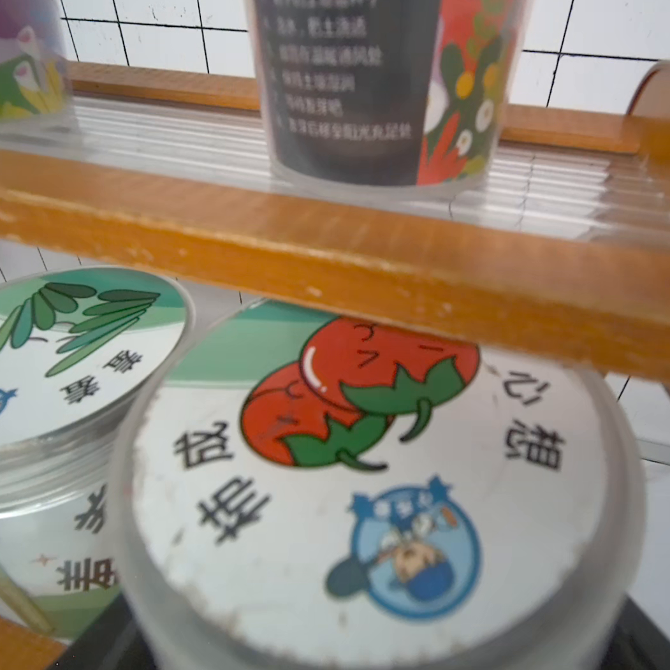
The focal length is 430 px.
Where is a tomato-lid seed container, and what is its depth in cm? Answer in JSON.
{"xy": [378, 500], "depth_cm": 5.7}
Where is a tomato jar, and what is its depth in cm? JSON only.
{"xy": [387, 19], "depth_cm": 6.7}
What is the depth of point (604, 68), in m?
0.284
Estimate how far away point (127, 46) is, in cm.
36.4
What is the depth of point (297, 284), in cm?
6.2
